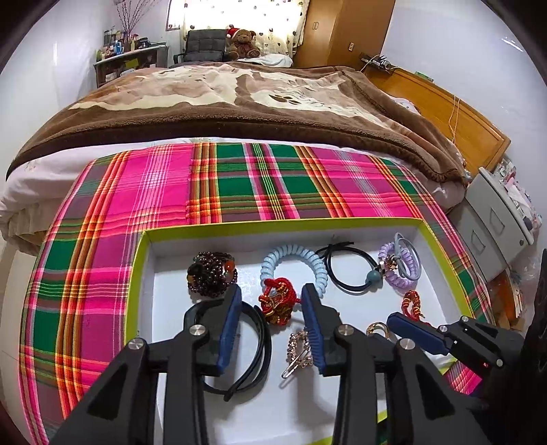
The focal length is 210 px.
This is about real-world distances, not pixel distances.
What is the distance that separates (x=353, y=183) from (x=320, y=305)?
21.9cm

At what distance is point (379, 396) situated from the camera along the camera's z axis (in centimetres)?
10.7

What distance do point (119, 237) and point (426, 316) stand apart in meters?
0.306

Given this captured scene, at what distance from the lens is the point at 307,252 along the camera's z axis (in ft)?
0.564

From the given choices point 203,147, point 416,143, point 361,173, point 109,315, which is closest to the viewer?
point 109,315

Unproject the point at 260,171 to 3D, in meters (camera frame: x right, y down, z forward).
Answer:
(-0.012, -0.077, 0.245)

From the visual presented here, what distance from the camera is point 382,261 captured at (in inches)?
6.99

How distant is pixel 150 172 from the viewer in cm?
21.6

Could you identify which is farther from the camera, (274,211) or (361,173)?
(361,173)

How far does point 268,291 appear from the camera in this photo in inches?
5.17

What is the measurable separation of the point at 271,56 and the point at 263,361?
2.514m

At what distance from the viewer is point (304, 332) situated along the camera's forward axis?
0.133 meters

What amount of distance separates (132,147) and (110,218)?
0.776ft

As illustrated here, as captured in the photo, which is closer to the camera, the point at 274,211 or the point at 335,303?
the point at 335,303

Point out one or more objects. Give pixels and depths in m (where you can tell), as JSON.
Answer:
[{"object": "pink-and-green plaid cloth", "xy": [239, 185], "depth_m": 0.224}, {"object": "white tray", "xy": [239, 415], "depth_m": 0.094}, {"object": "gold rhinestone hair clip", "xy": [299, 349], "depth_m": 0.126}, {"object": "teddy bear", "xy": [243, 43]}, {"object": "lilac coil tie", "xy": [402, 269]}, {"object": "brown blanket", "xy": [222, 99], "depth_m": 0.555}]

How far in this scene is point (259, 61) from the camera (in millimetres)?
1542

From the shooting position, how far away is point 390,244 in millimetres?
196

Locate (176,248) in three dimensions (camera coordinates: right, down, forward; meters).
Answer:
(-0.071, 0.010, 0.147)
